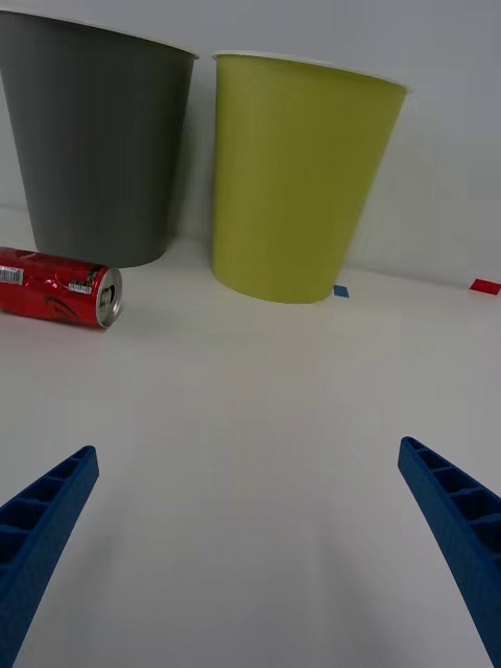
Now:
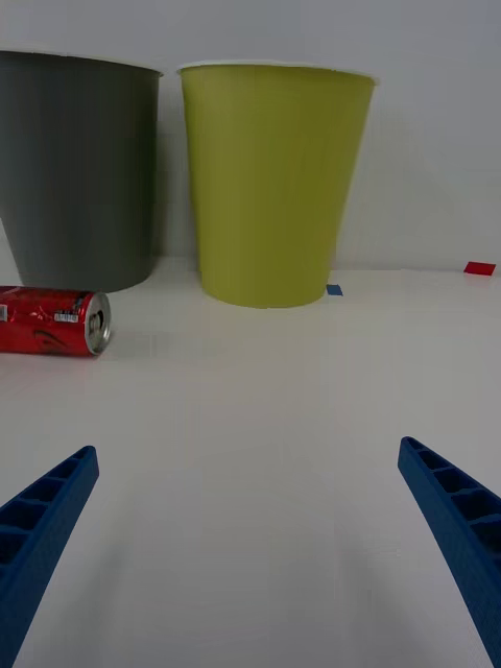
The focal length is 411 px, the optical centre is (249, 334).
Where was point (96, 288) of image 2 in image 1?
[110, 263]
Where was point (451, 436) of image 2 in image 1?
[436, 446]
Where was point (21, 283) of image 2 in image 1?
[36, 246]
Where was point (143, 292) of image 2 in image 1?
[155, 272]
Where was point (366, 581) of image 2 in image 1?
[338, 569]
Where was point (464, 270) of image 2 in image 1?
[470, 287]
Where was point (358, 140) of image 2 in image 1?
[383, 146]
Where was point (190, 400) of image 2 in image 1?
[190, 381]
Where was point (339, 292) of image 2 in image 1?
[346, 294]
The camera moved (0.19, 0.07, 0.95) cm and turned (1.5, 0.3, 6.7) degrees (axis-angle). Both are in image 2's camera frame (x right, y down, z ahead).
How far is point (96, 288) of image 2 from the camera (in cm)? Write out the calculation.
Same point in image 1: (110, 263)
Lens distortion: small
Without the rotation = (110, 263) rotated by (-1.5, -0.3, -6.7) degrees = (101, 291)
Shift in x = 101 - 96 = 5 px, too small to triangulate
Estimated depth: about 46.3 cm
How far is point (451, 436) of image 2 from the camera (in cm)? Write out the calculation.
Same point in image 1: (436, 446)
Lens distortion: small
Without the rotation = (436, 446) rotated by (-1.5, -0.3, -6.7) degrees = (447, 435)
Shift in x = 447 - 451 = -4 px, too small to triangulate
Estimated depth: about 27.8 cm
